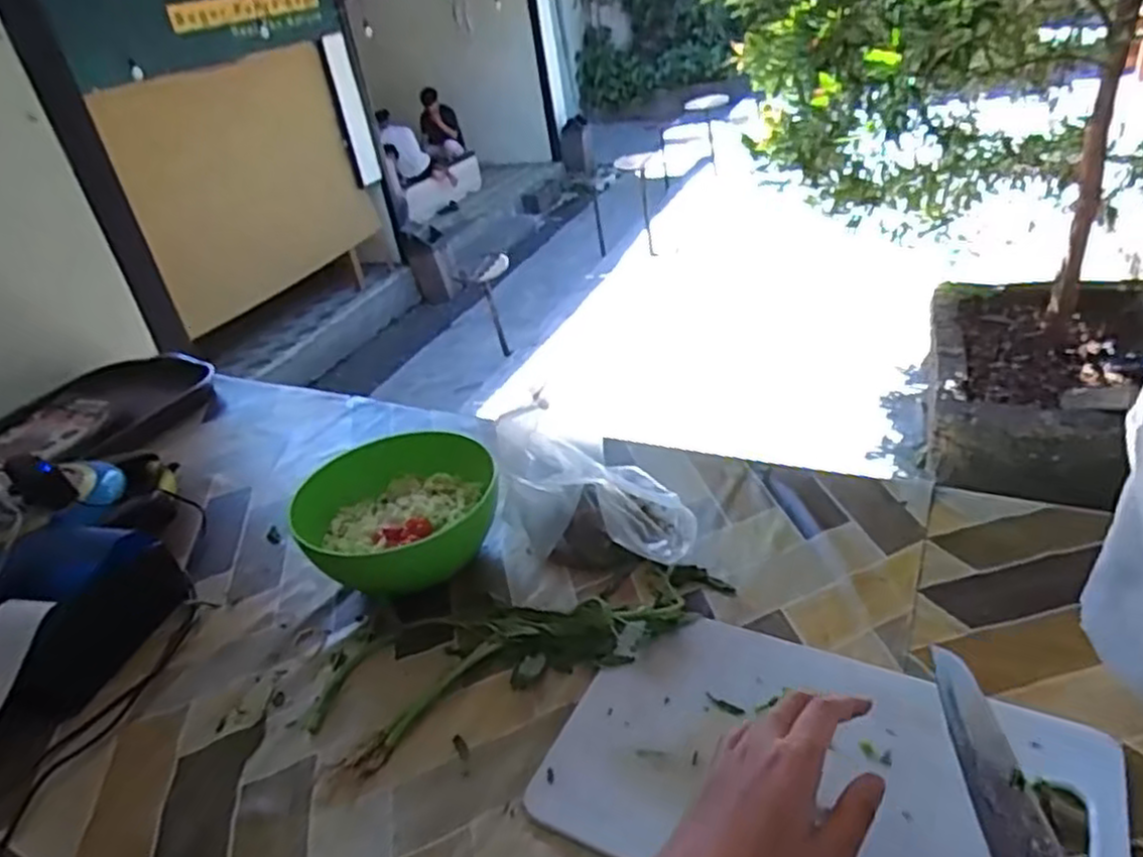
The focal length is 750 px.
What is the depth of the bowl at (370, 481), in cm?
70.3
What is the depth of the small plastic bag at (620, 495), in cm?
64.8
